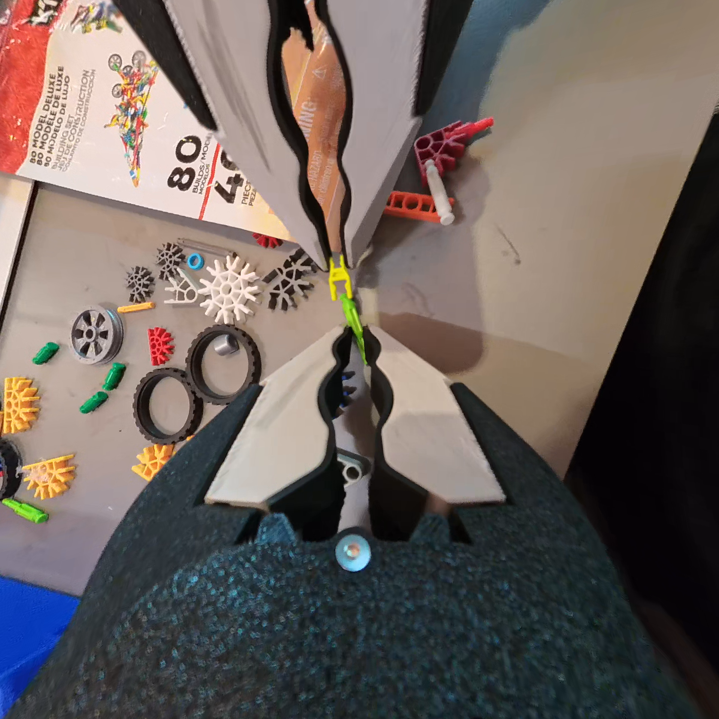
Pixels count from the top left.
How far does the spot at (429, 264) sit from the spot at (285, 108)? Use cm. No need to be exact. Close to 8 centimeters.
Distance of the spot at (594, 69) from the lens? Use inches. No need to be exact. That's 5 inches.
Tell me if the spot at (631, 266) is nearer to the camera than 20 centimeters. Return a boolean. True
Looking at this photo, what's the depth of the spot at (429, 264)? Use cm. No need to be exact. The depth is 15 centimeters.
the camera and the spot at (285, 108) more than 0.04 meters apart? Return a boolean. True
